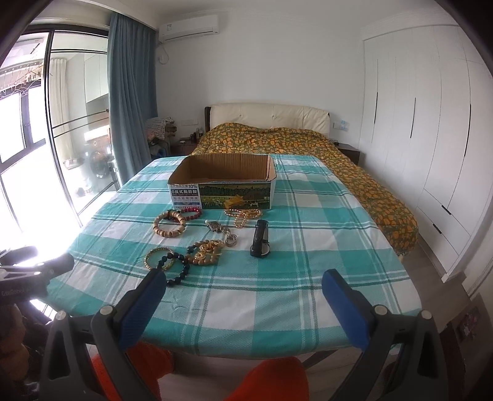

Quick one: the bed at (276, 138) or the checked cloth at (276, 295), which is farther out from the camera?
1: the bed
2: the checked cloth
1: the bed
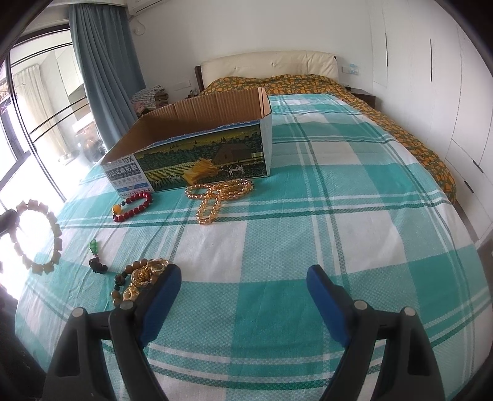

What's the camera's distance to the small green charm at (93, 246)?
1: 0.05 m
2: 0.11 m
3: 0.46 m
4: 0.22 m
4: 0.22 m
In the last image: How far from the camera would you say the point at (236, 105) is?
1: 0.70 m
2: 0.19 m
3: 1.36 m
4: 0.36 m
4: 0.36 m
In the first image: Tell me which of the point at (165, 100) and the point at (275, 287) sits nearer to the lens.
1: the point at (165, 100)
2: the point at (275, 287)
2: the point at (275, 287)
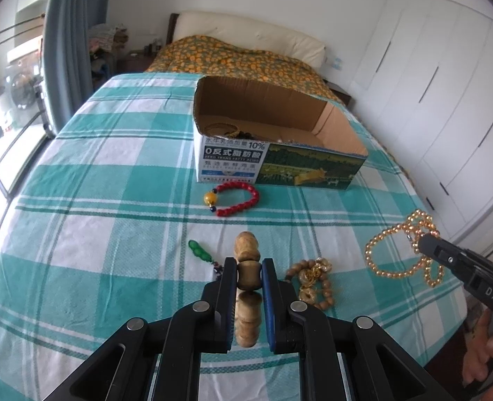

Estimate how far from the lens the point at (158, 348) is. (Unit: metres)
0.06 m
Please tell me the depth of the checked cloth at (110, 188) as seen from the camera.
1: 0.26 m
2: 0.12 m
1: 0.26 m
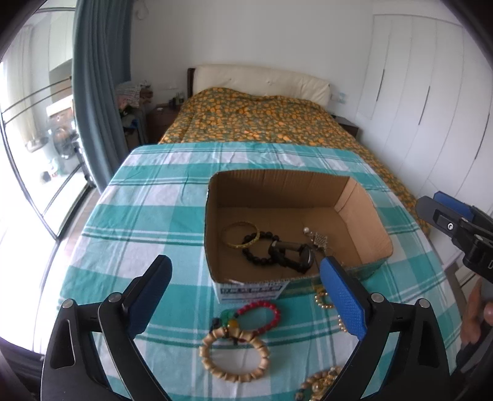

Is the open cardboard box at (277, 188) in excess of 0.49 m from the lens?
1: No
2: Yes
1: No
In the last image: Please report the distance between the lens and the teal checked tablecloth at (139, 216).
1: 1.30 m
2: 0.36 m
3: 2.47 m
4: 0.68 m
2: 0.36 m
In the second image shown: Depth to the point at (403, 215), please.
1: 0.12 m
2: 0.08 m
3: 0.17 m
3: 0.17 m
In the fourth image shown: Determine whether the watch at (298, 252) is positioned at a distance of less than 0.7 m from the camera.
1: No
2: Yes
2: Yes
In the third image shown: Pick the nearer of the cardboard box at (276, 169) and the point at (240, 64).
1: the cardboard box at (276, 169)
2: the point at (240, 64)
1: the cardboard box at (276, 169)
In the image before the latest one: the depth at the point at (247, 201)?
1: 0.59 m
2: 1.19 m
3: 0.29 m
3: 0.29 m
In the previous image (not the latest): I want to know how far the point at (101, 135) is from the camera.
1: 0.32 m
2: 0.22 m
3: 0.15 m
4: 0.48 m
1: 0.32 m
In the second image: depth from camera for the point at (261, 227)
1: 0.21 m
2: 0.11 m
1: 0.21 m
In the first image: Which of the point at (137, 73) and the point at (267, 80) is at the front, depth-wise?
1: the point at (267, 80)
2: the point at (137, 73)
2: the point at (137, 73)
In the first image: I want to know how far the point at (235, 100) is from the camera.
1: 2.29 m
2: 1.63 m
1: 2.29 m
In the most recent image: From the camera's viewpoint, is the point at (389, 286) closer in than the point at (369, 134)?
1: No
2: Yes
2: Yes
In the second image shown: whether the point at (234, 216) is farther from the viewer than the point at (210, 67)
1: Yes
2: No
2: No
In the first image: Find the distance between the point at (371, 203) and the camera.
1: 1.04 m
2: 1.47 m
1: 1.04 m
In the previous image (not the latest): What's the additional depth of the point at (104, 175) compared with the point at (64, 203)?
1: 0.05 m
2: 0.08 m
1: 0.05 m
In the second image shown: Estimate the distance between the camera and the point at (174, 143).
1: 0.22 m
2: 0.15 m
1: 0.22 m
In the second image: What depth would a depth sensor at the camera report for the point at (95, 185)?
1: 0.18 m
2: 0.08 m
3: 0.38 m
3: 0.38 m
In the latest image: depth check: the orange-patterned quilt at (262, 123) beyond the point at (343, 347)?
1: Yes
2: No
1: Yes
